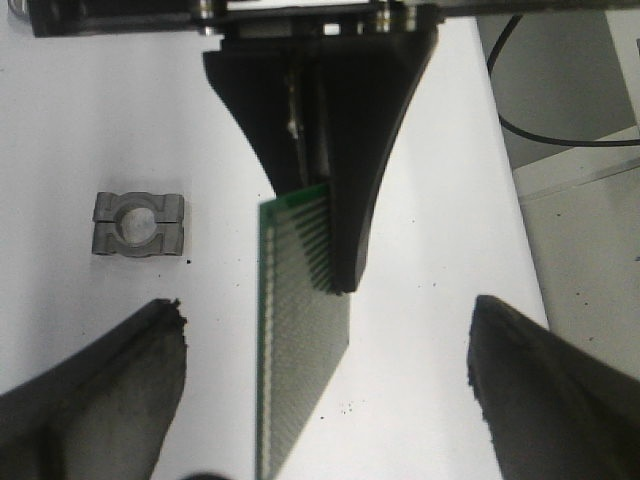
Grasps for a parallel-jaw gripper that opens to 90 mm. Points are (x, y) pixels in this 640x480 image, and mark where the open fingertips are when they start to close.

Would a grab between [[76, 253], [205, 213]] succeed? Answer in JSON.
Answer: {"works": true}

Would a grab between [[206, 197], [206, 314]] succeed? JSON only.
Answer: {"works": false, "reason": "misses"}

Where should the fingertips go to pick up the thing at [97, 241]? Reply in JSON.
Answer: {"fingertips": [[136, 274], [147, 181]]}

